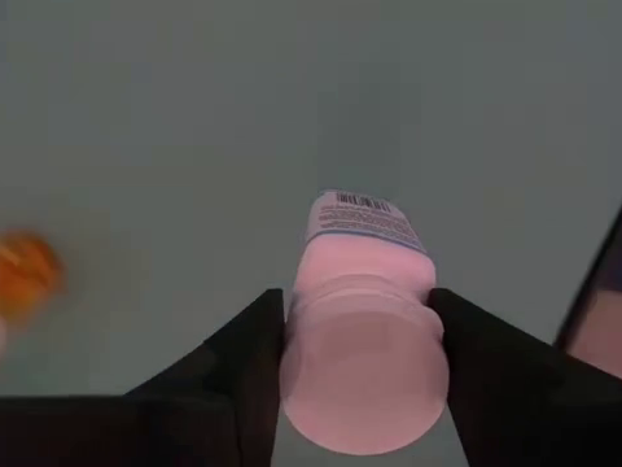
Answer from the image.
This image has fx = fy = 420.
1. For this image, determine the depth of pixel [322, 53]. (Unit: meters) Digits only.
0.193
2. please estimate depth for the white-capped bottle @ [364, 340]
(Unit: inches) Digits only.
3.4
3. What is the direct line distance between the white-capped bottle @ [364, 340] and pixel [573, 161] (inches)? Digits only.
7.4
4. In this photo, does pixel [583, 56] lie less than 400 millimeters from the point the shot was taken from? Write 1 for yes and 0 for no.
1
